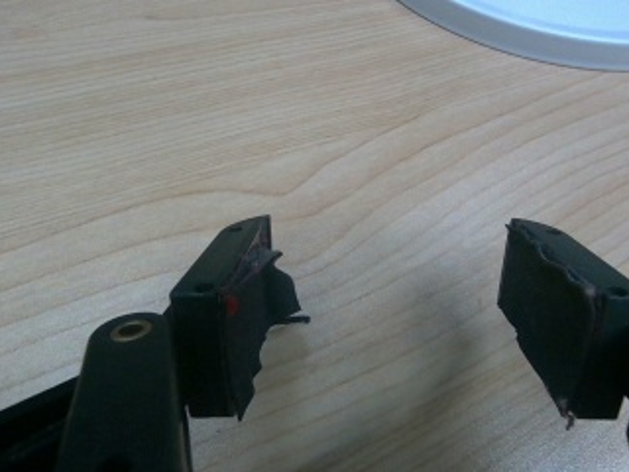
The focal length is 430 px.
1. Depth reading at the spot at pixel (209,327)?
About 0.068m from the camera.
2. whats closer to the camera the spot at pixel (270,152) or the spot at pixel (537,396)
Going with the spot at pixel (537,396).
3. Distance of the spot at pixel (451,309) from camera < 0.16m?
yes
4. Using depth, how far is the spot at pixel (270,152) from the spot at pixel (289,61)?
Looks like 0.048m.
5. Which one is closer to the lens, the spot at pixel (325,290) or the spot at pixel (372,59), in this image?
Closer: the spot at pixel (325,290)
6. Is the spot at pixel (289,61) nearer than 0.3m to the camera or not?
yes
